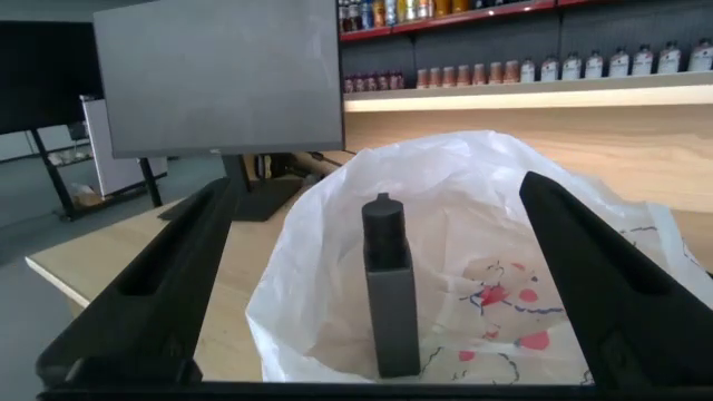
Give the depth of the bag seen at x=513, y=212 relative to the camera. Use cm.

34.0 cm

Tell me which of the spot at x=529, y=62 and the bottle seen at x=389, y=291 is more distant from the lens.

the spot at x=529, y=62

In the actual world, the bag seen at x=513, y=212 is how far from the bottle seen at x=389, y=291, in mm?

158 mm

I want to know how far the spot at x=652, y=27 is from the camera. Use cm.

149.0 cm

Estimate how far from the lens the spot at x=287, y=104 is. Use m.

0.619 m

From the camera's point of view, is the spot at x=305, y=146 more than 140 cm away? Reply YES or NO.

NO

